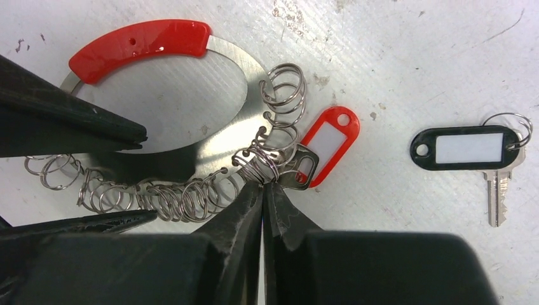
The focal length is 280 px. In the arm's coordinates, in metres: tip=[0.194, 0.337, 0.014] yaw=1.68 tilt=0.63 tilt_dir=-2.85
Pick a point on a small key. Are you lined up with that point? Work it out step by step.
Small key: pixel (496, 176)
Spot straight below the gripper: (264, 180)
Gap right in the picture ≈ 0.122 m
Gap up in the picture ≈ 0.008 m
Picture right, in the arm's axes = (cos(yaw), sin(yaw)) = (cos(1.68), sin(1.68)) = (-0.109, 0.994)
Picture up, in the arm's axes = (-sin(yaw), cos(yaw)) = (-0.994, -0.109)
Move = gap right × picture right + gap up × picture up = 0.122 × (-0.109, 0.994) + 0.008 × (-0.994, -0.109) = (-0.021, 0.120) m
New position = tip + move = (0.194, 0.337) + (-0.021, 0.120) = (0.173, 0.457) m
Length of the move = √((-0.021)² + 0.120²) = 0.122 m
Lined up (within 0.02 m)? 0.122 ≥ 0.02, so no
